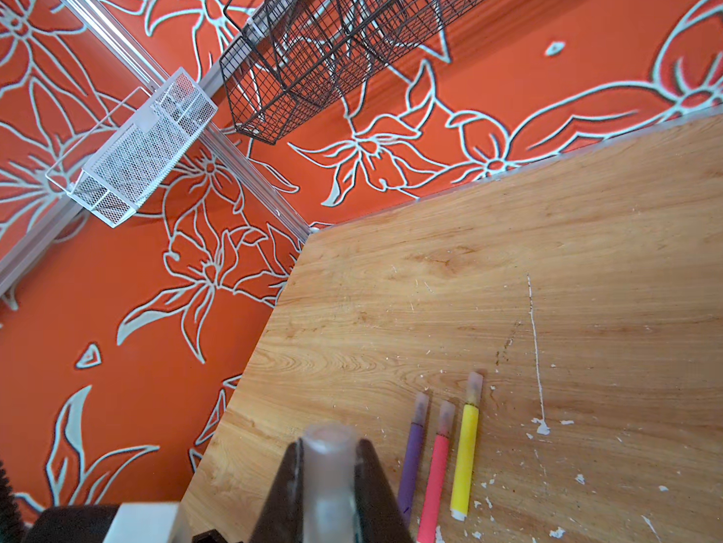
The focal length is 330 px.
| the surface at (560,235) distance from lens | 43.8 cm |
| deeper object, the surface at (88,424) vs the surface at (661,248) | the surface at (88,424) |
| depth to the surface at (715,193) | 36.6 cm |
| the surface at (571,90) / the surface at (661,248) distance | 23.2 cm |
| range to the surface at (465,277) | 48.7 cm |
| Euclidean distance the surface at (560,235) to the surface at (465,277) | 12.2 cm |
